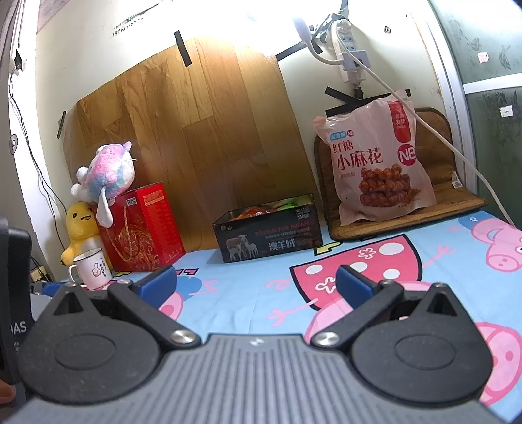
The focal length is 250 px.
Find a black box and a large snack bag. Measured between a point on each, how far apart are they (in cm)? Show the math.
Black box: pixel (269, 238), depth ≈ 45.3 cm
Large snack bag: pixel (378, 163), depth ≈ 41.9 cm
Difference across the image ≈ 25.3 cm
Depth difference = 45.3 − 41.9 = 3.4 cm
Total distance = √(difference across the image² + depth difference²) = √(25.3² + 3.4²) = 25.5 cm
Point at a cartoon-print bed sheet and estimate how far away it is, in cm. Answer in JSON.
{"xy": [248, 294], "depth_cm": 34.3}
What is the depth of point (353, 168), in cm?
44.6
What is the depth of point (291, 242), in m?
0.448
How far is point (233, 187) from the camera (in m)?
0.578
